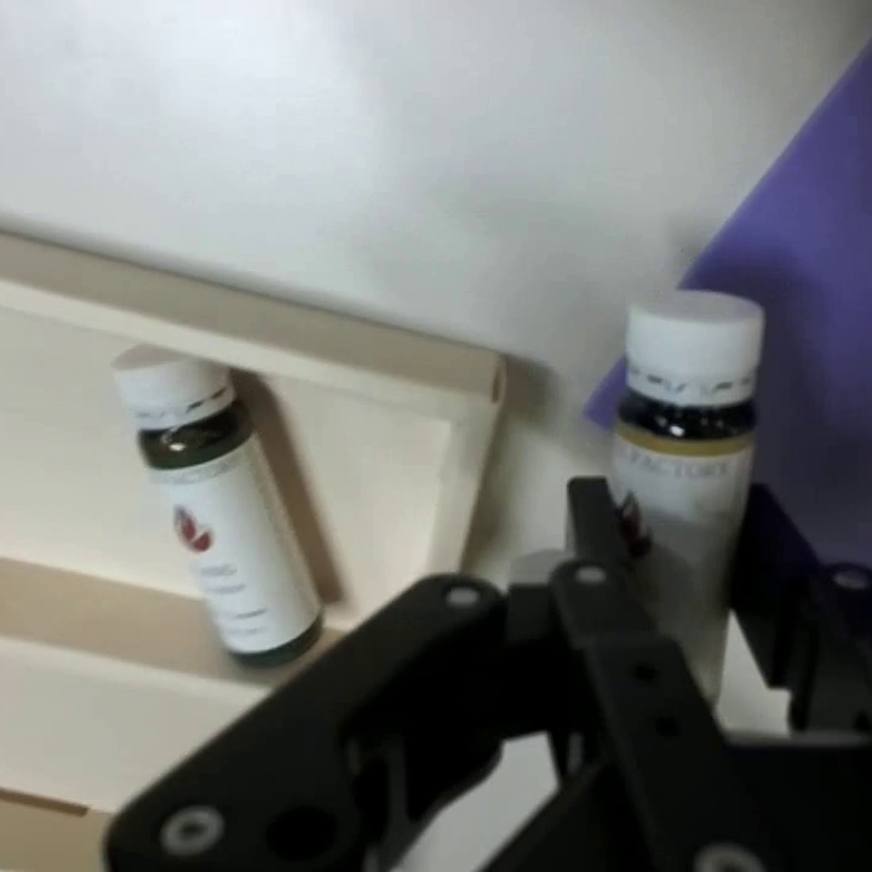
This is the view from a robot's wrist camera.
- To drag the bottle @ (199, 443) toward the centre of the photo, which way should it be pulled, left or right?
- right
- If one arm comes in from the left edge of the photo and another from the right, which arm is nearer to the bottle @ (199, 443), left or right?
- left
